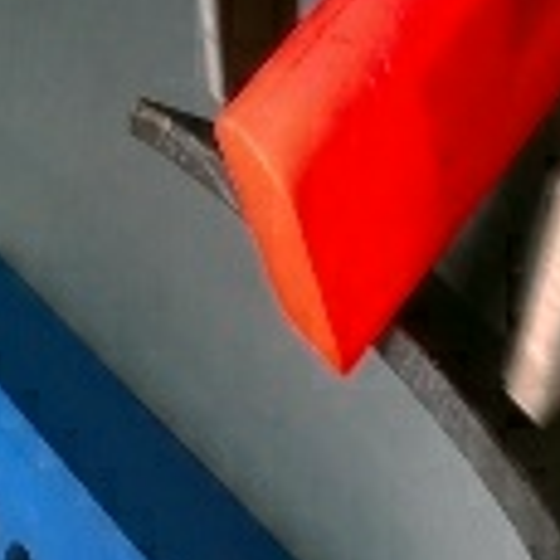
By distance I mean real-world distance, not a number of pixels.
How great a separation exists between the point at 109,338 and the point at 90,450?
5.6cm

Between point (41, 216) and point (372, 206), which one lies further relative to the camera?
point (41, 216)

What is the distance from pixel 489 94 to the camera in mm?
137

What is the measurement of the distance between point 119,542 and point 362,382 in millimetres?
78

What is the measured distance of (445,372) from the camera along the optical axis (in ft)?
0.490

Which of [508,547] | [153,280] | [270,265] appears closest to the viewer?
[270,265]

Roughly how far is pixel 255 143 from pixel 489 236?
0.100 metres

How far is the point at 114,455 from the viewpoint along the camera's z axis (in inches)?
9.76

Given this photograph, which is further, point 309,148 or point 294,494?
point 294,494

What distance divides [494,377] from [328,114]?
0.232 ft

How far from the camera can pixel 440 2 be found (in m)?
0.123

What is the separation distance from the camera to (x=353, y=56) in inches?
4.68

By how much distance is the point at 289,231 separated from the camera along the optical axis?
0.410 ft

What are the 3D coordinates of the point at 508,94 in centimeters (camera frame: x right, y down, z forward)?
(4.3, -2.6, 14.1)

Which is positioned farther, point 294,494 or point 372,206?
point 294,494

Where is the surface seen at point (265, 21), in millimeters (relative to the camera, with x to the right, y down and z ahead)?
(-3, -41, 165)

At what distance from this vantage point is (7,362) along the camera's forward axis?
26.8 centimetres

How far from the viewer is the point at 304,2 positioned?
243mm

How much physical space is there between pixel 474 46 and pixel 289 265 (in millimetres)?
42

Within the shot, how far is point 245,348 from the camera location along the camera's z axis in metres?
0.255

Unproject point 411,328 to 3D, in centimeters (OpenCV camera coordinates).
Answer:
(2.8, 0.8, 15.8)

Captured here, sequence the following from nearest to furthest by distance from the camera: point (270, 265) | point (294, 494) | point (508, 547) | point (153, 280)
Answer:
point (270, 265), point (508, 547), point (294, 494), point (153, 280)

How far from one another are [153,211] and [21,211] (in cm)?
7.9
